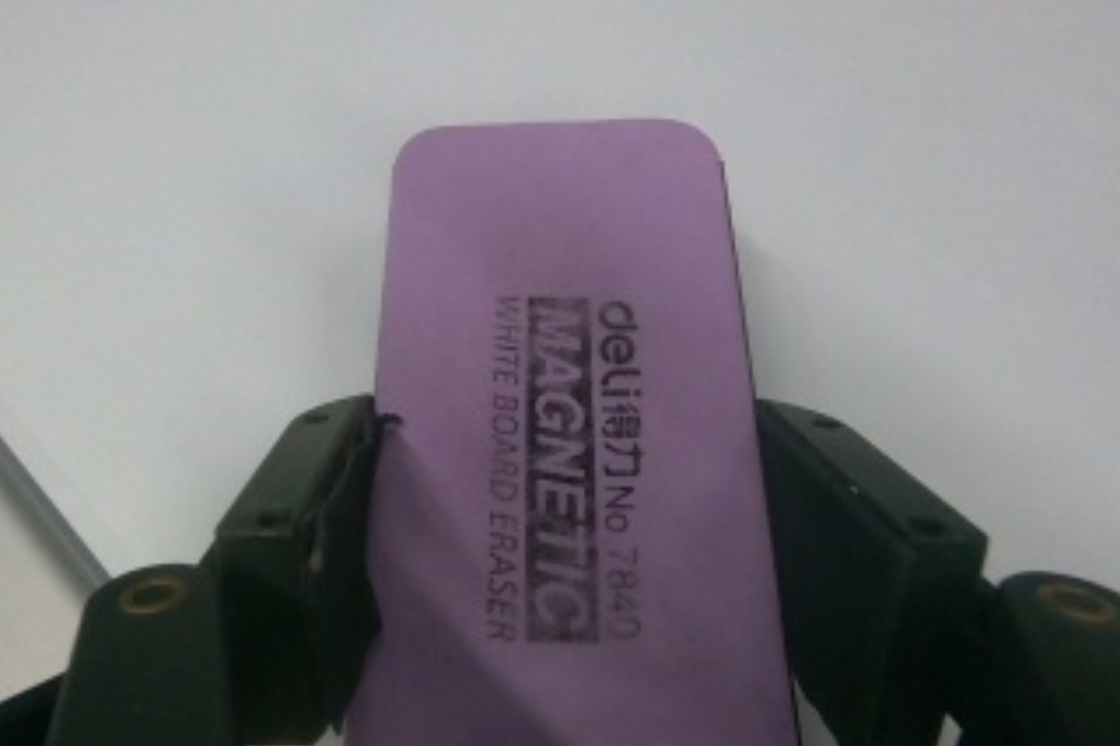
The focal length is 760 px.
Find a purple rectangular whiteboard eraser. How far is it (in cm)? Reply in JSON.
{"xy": [572, 712], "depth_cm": 7.6}
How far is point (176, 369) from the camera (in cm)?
13.9
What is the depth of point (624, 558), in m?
0.08
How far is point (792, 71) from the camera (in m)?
0.16
